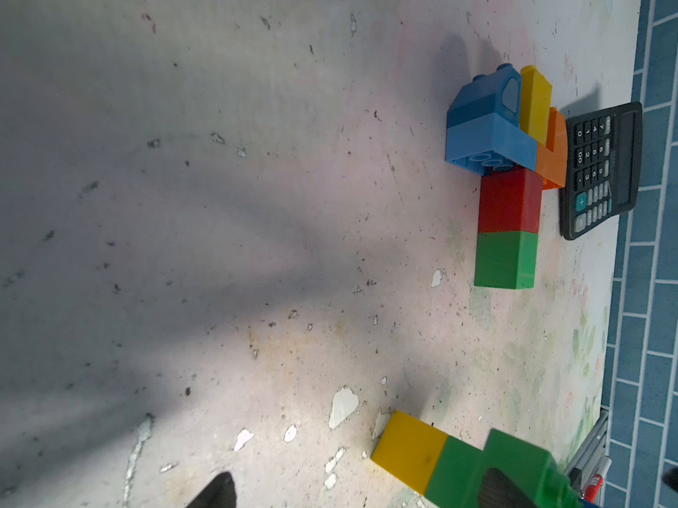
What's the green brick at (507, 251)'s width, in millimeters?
41 mm

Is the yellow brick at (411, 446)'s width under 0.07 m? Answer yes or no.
yes

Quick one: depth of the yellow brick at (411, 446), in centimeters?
17.2 cm

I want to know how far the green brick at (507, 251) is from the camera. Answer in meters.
0.222 m

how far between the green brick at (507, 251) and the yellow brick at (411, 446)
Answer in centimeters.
14.1 cm

